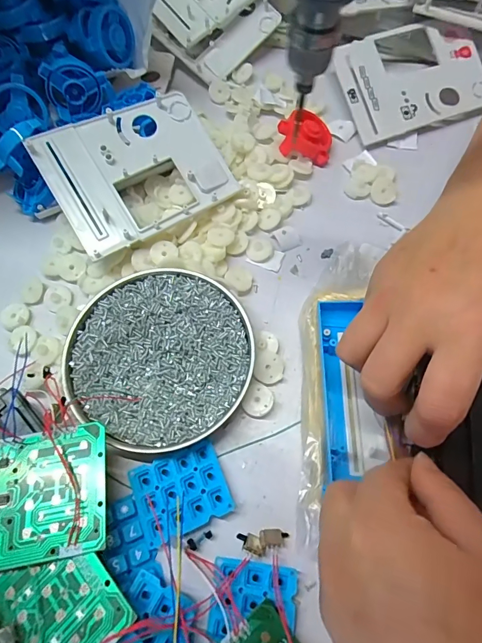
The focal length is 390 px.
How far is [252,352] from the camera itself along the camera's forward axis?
0.966ft

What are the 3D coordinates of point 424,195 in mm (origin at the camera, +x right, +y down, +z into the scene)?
(171, -117, 364)

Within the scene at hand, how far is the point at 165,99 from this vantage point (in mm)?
350

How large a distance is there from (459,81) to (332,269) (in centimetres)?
25.4

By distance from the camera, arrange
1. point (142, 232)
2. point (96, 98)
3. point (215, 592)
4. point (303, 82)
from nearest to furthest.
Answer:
point (303, 82)
point (215, 592)
point (142, 232)
point (96, 98)

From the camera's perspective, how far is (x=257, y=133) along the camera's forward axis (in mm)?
394

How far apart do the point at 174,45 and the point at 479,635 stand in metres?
0.530

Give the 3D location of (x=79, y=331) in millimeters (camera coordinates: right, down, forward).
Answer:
(-122, 8, 296)

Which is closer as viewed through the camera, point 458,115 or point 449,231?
point 449,231

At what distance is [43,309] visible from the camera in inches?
12.88

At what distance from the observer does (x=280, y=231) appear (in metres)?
0.343

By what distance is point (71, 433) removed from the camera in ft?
0.812

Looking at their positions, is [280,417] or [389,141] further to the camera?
[389,141]

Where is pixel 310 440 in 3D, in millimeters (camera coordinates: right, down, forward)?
(45, 77, 254)

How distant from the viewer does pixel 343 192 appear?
0.368 meters

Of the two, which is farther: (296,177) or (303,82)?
(296,177)

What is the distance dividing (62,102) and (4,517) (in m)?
0.349

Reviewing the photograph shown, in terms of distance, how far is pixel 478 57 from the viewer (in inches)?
15.68

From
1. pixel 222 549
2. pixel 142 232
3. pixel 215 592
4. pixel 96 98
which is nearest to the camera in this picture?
pixel 215 592

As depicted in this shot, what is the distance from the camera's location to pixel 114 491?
0.265 meters

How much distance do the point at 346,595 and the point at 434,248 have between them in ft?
0.527

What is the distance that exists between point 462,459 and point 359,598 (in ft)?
0.333

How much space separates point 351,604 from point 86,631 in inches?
5.39
